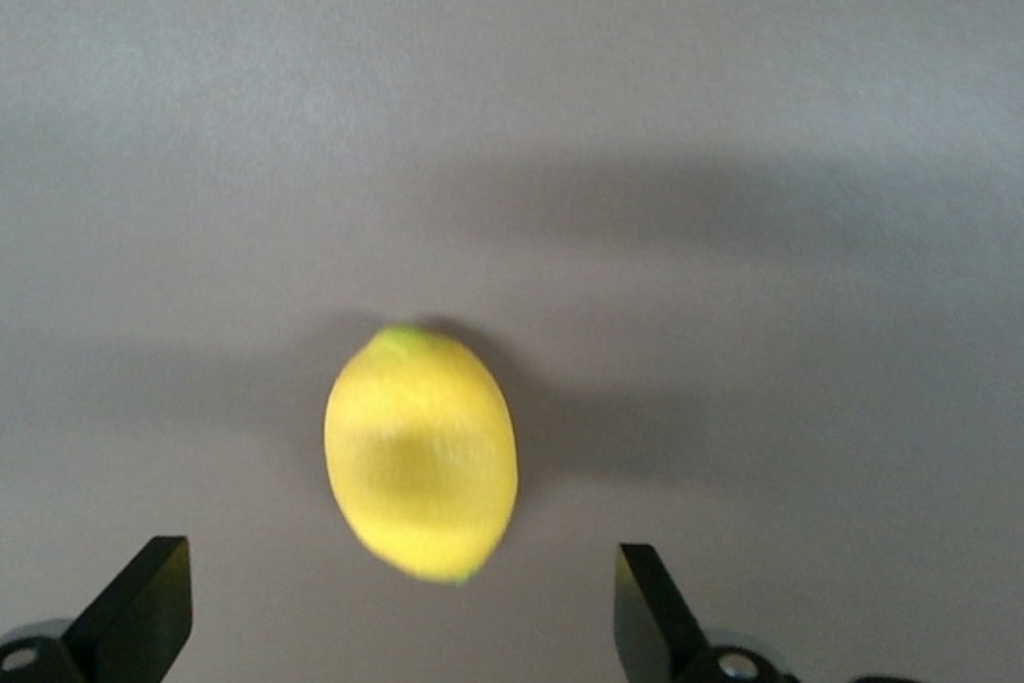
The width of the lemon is 61 millimetres.
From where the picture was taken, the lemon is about 225 millimetres away.
